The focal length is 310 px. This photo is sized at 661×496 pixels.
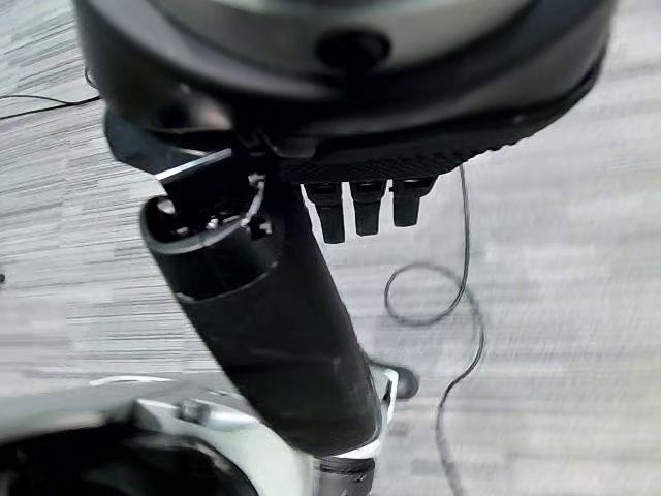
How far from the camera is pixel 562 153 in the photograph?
574 millimetres

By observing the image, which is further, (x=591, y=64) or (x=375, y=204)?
(x=375, y=204)

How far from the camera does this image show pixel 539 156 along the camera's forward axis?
1.922 feet

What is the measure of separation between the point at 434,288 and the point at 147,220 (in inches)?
23.53

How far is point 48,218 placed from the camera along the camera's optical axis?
97.5cm

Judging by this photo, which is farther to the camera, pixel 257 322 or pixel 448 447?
pixel 448 447

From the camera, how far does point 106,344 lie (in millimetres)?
827

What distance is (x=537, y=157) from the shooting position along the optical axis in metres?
0.59

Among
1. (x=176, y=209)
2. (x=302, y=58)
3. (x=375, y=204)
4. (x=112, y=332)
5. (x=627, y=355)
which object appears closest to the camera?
(x=302, y=58)

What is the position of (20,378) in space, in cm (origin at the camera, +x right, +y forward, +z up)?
(-91.0, 91.3, -35.6)

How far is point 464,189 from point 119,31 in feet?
2.14

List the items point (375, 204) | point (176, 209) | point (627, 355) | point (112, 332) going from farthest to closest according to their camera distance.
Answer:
point (112, 332)
point (627, 355)
point (375, 204)
point (176, 209)

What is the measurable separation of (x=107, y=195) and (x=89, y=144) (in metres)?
0.20

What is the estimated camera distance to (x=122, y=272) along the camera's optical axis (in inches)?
33.26

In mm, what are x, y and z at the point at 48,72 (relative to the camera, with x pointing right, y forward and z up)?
(-985, 1087, 648)

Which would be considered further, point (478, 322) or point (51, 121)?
point (51, 121)

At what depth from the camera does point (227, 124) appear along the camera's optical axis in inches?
2.08

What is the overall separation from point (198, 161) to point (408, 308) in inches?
23.57

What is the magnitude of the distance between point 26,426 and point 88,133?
1.13m

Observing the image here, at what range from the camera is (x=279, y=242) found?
0.07m

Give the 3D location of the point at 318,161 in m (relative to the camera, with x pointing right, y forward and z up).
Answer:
(-0.002, 0.061, 0.019)

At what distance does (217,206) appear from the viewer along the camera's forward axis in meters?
0.07
